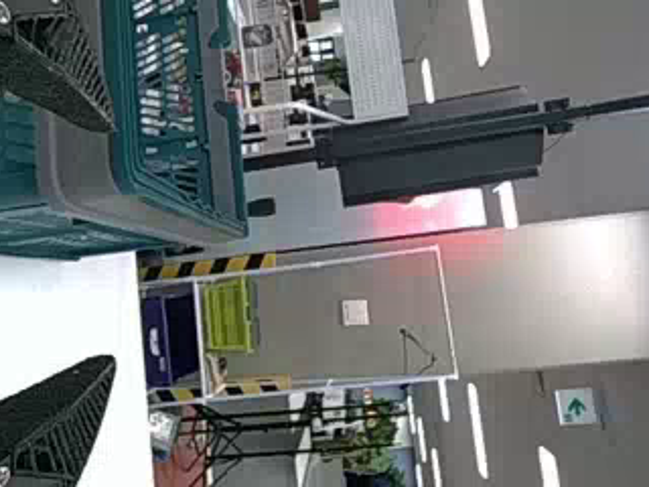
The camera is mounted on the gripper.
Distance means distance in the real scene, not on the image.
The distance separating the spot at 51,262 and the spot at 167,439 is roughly 2.1 m.
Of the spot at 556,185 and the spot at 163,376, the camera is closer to the spot at 163,376.
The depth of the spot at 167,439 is 2.3 m.
